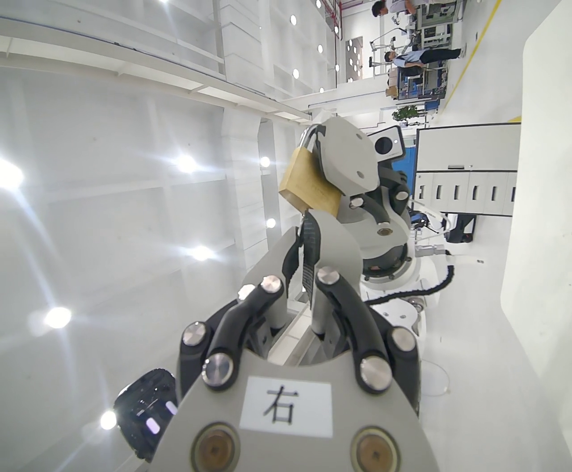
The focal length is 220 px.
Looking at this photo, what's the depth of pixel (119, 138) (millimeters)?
2785

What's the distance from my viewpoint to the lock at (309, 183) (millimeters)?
151

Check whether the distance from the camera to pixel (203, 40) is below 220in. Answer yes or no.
Yes

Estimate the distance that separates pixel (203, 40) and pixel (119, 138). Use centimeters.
238.4

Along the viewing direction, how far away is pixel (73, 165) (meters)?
2.325

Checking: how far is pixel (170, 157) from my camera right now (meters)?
3.338

